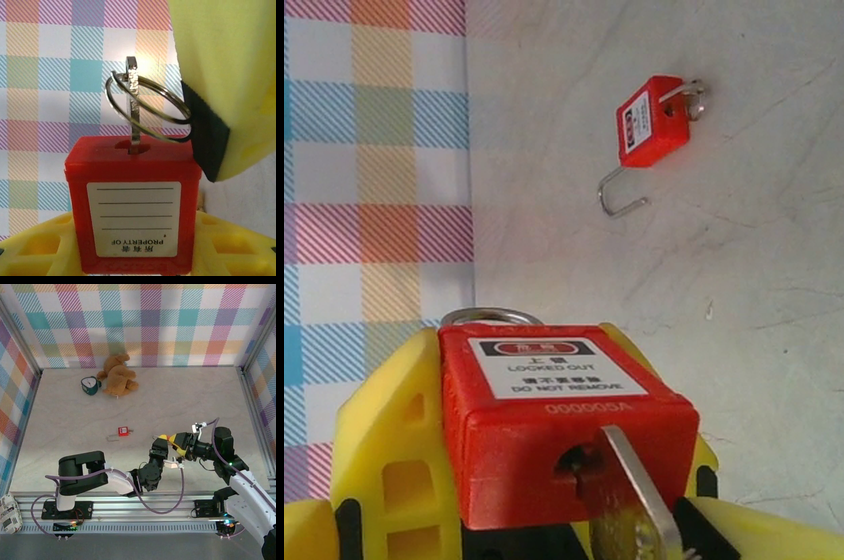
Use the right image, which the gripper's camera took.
Robot, how far are your fingertips from the key at <632, 518>? Answer in a sentence.
I'd put it at 0.030 metres.
